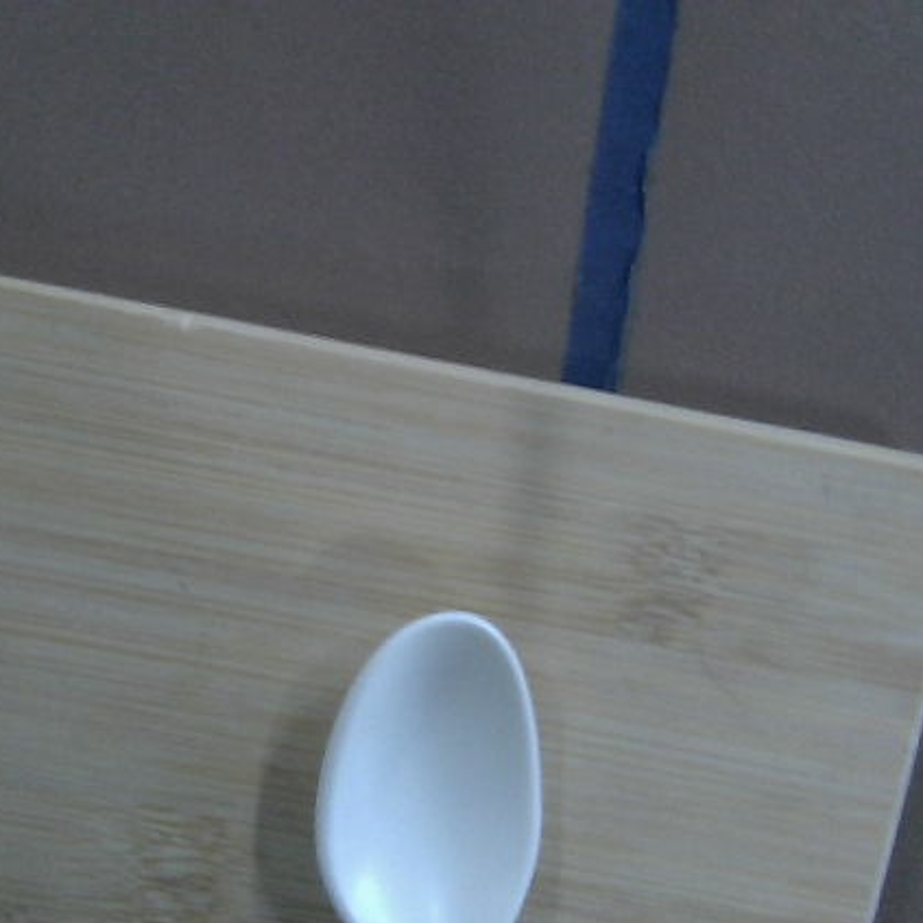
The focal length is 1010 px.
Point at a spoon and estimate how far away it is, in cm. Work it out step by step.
Pixel: (428, 808)
Edges: (317, 829), (540, 829)
Apparent span = 540 − 317 = 223 px
Actual span ≈ 3.1 cm
Depth = focal length × actual span ÷ apparent span = 1010 × 3.1 ÷ 223 = 14.0 cm
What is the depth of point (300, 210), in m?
0.159
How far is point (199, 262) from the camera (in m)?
0.159
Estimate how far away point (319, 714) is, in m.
0.151
